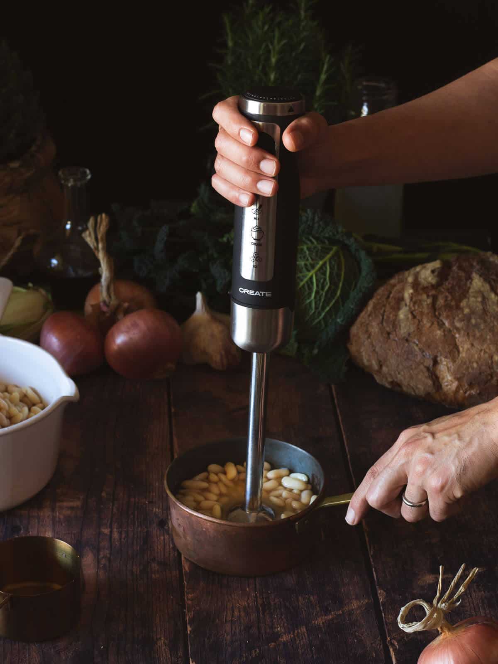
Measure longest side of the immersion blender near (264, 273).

35.1 cm

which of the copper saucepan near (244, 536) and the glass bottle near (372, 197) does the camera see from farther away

the glass bottle

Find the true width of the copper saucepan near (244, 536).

15.7 cm

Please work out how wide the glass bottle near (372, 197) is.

8.6 cm

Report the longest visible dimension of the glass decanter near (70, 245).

17.4 cm

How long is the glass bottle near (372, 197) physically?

21.0 cm

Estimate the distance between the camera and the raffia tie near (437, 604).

99.0 cm

